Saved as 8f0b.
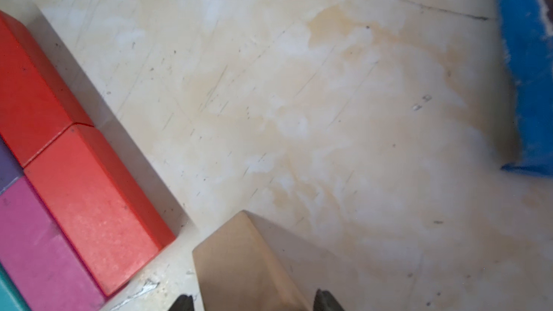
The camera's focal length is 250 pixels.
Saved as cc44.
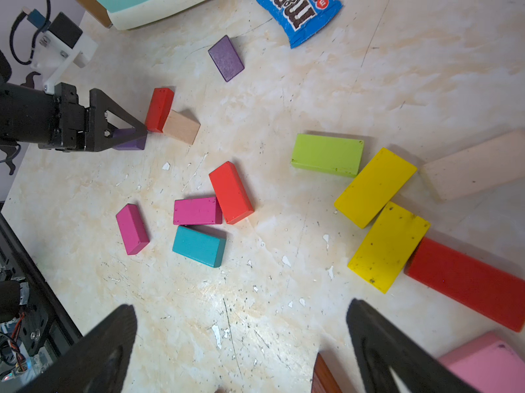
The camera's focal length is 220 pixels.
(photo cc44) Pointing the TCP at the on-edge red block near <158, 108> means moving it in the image up.
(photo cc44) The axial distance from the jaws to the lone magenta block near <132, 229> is 0.180m.
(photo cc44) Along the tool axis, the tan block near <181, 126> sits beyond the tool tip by 0.230m.
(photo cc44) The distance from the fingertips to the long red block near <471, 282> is 0.164m.
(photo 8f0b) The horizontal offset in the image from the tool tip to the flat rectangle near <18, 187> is 0.098m left.
